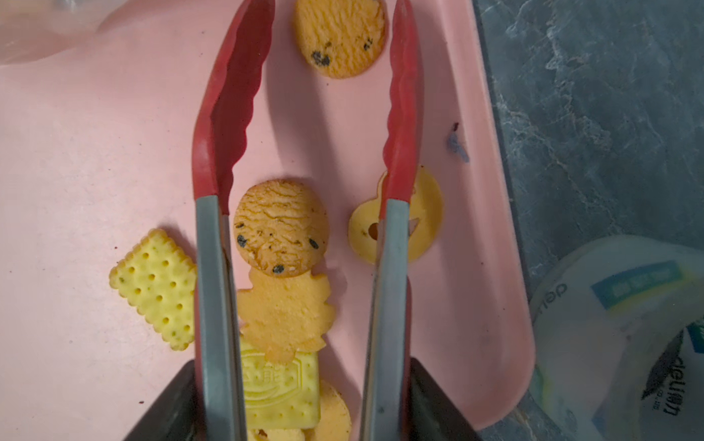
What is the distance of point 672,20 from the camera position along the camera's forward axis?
18.1 cm

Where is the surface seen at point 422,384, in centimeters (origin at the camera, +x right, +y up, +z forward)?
(1.4, -3.1, 7.5)

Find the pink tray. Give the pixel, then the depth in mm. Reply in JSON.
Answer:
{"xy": [36, 215], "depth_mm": 137}

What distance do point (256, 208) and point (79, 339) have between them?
10.6 cm

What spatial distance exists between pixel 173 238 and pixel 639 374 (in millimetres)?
196

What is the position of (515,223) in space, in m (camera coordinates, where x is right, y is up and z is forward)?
(0.080, 0.000, 0.184)

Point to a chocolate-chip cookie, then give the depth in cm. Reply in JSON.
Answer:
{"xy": [340, 21], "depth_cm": 14.3}

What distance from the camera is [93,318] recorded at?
0.15 meters

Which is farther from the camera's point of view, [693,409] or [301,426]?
[693,409]

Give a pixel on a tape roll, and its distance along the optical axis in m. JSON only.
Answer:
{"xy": [677, 372], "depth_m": 0.211}

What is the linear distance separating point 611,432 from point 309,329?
123 millimetres

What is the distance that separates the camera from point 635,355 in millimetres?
150

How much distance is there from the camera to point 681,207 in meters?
0.20

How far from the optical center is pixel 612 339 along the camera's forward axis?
156 mm

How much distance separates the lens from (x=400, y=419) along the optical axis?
0.07m

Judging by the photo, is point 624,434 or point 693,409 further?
point 693,409

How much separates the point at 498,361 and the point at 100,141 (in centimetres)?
21.7

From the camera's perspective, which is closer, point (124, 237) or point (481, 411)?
point (124, 237)

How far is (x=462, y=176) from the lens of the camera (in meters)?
0.17

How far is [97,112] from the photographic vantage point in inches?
5.30
